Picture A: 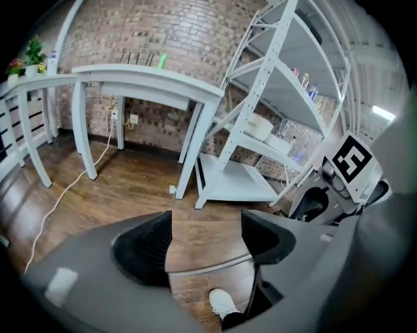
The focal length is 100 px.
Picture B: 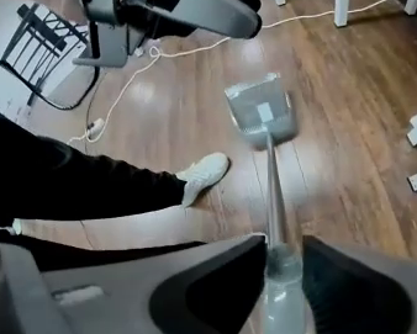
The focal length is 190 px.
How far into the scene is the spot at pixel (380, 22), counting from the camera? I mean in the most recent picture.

Approximately 20.1 inches.

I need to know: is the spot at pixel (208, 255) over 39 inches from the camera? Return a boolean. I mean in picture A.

False

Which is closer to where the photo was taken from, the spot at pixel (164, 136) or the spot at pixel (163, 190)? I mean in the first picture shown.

The spot at pixel (163, 190).

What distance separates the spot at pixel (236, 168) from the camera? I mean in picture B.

Approximately 29.3 inches.

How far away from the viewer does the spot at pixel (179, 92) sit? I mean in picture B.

Approximately 40.2 inches.

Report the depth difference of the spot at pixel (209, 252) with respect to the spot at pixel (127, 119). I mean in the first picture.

Approximately -11.9 inches.

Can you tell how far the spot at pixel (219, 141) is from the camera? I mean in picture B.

Approximately 32.0 inches.

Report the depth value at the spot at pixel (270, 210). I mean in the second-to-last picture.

Approximately 40.4 inches.

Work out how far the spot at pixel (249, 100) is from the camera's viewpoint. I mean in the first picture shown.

Approximately 14.3 inches.

